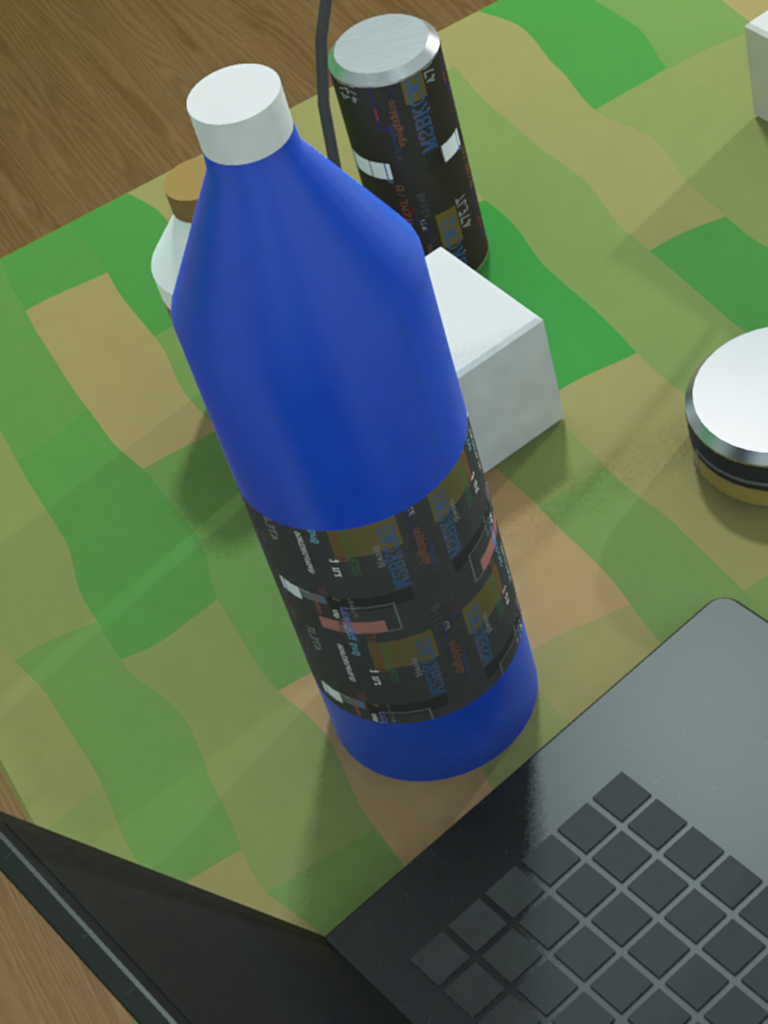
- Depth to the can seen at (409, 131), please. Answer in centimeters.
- 95.4 cm.
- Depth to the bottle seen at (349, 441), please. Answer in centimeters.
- 68.9 cm.
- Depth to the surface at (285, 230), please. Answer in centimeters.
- 64.9 cm.
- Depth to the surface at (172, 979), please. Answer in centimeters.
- 58.7 cm.
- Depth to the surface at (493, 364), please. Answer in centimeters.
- 90.1 cm.
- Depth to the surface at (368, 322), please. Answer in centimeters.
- 66.4 cm.
